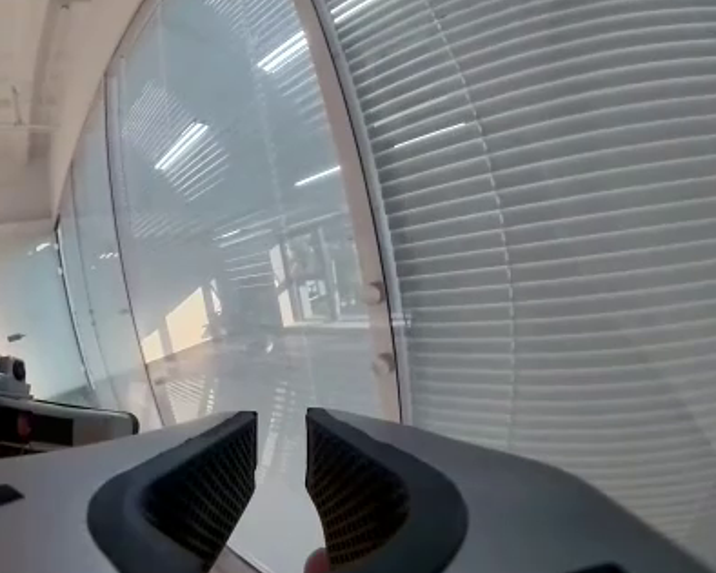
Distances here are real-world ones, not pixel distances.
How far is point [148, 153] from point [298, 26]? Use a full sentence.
Measured in 3D, the distance from point [148, 153] to point [298, 26] is 0.656 metres.
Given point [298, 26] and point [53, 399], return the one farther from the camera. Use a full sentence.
Seen from the camera, of point [298, 26] and point [53, 399] the further one is point [53, 399].
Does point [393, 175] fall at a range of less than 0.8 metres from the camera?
yes
